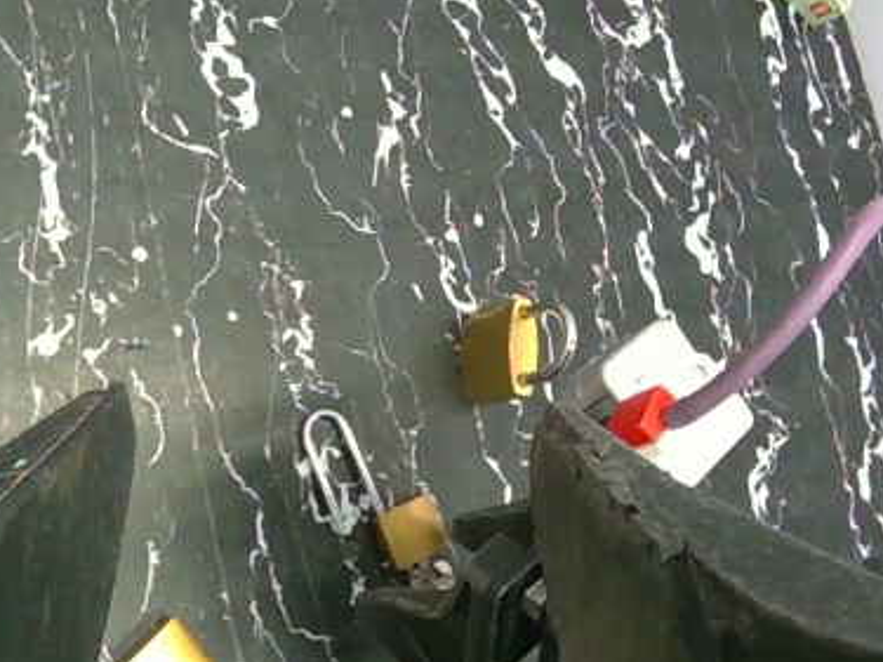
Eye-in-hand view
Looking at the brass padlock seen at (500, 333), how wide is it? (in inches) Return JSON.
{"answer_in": 1.9}
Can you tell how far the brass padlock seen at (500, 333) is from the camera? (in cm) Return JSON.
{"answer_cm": 48.6}
